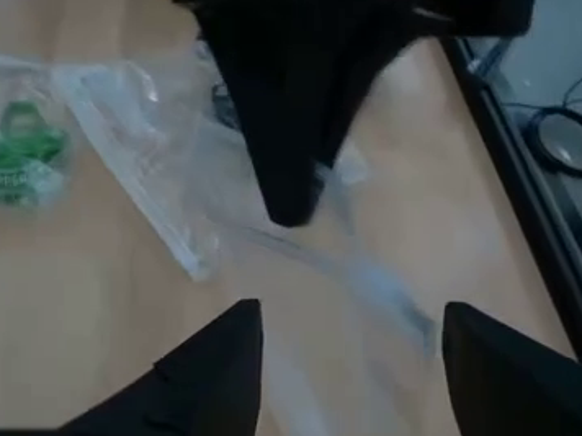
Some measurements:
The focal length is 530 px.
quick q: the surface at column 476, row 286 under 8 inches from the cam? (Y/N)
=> N
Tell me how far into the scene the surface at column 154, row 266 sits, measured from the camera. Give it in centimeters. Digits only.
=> 30.2
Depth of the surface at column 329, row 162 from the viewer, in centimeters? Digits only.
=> 17.6
